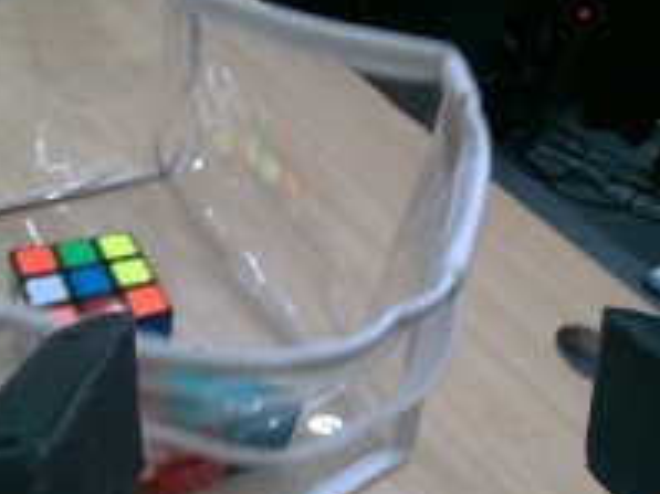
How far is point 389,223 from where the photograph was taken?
0.493m

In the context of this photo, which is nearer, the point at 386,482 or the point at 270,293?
the point at 386,482

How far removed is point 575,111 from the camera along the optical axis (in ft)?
7.393

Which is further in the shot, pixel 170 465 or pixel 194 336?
pixel 194 336

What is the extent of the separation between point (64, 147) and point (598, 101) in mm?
2036

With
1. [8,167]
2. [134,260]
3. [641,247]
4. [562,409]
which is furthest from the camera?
[641,247]

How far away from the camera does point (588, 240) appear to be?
1.762 meters

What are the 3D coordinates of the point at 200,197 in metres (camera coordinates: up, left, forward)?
(0.031, 0.082, 0.457)

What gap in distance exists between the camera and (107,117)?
495 millimetres

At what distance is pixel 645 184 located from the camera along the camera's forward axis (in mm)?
2045

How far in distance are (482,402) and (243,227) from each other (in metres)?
0.176

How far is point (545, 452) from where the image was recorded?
37.5 centimetres

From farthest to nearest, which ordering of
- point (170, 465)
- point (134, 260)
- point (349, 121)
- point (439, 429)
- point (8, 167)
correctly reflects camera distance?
1. point (349, 121)
2. point (8, 167)
3. point (439, 429)
4. point (134, 260)
5. point (170, 465)

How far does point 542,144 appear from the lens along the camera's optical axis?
2.039 m

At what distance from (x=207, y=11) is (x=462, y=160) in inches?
3.77

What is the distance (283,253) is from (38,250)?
0.535 ft

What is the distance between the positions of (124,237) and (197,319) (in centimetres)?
7.2

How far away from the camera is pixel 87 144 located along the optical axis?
46.8cm

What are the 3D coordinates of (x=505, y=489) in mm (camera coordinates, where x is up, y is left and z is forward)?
(-119, -86, 350)

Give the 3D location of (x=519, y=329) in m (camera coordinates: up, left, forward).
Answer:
(-0.052, -0.116, 0.445)

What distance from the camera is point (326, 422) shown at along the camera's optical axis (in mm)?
351

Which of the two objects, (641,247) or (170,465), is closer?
(170,465)

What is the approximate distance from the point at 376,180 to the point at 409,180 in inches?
1.09
